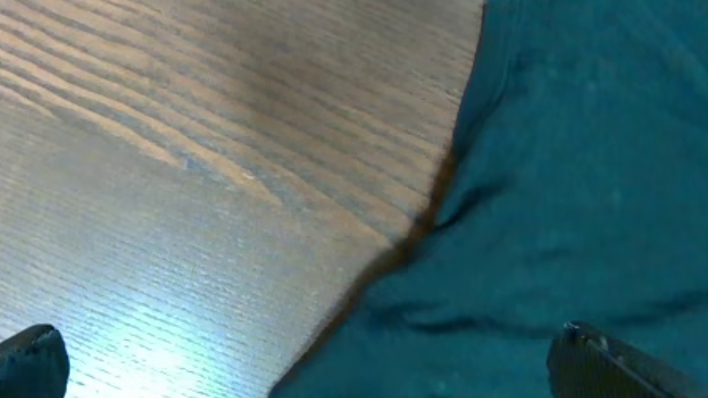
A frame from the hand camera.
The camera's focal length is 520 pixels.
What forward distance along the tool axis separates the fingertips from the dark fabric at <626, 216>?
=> Roughly 211 millimetres.
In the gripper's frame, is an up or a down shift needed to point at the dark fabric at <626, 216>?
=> Down.
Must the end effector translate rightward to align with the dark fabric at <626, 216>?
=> yes
